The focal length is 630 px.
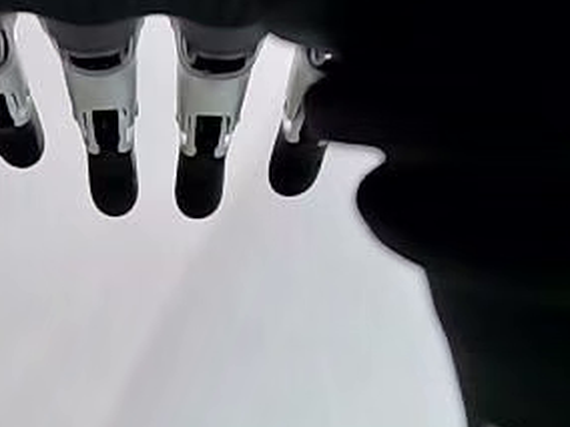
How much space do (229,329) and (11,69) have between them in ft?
2.842

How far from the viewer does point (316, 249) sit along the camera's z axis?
96.8 cm

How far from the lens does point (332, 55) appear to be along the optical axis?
0.067 m

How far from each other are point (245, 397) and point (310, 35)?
85.3 centimetres

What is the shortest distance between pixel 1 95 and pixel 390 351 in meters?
0.729

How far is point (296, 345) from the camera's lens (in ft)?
2.893

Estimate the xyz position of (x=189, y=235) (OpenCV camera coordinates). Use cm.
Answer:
(-15.5, 3.5, 101.8)

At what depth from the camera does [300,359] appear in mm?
863

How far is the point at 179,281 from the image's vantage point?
1025mm

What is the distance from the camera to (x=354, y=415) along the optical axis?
774 millimetres

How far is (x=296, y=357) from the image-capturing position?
870mm

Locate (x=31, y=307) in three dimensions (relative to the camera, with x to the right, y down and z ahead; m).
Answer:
(-0.368, 0.134, 0.859)

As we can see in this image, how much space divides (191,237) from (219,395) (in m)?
0.268

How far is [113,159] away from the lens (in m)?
0.162

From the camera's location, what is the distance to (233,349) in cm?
93.5

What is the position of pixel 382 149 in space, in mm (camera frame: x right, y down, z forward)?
(9, -6, 68)
